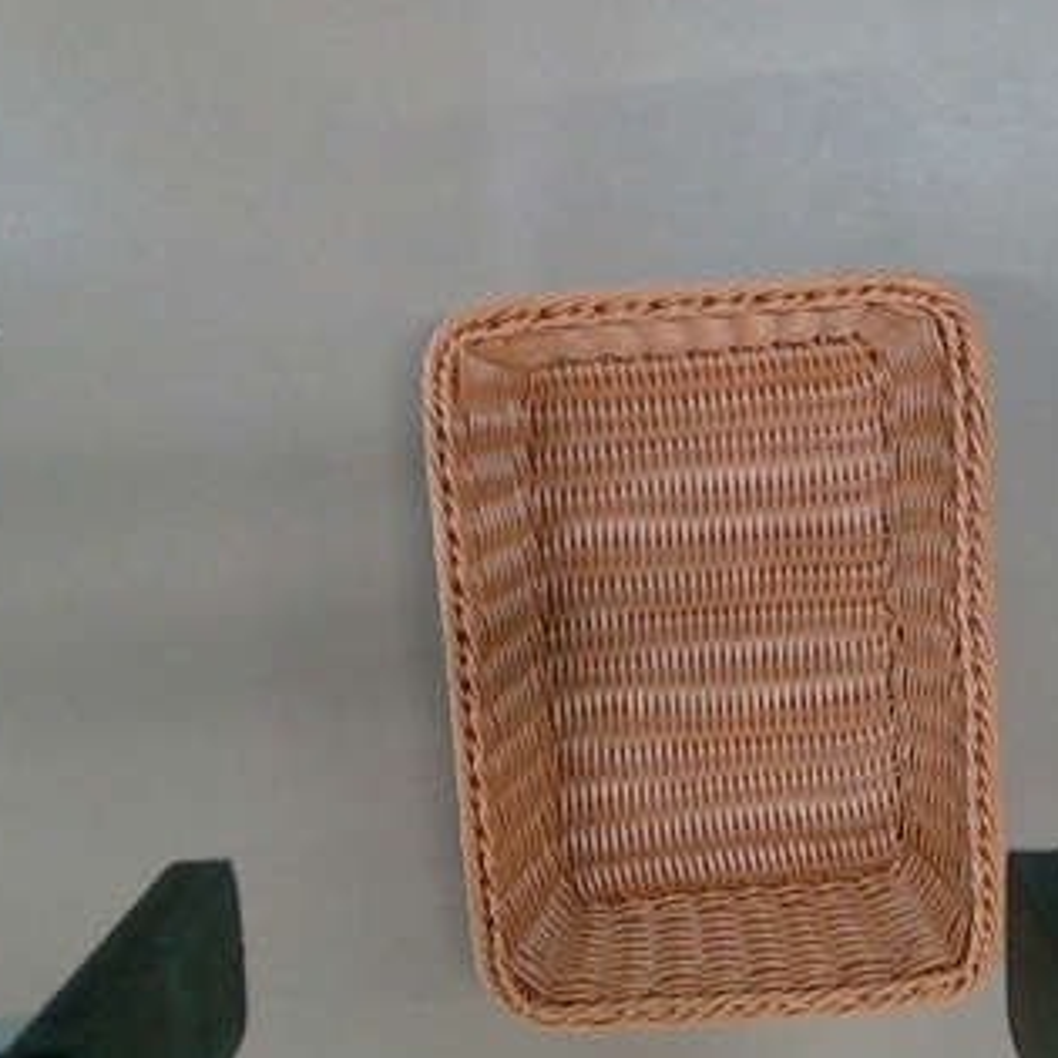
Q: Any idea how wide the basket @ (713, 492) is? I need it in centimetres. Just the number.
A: 23.7
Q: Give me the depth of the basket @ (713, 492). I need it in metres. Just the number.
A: 0.619
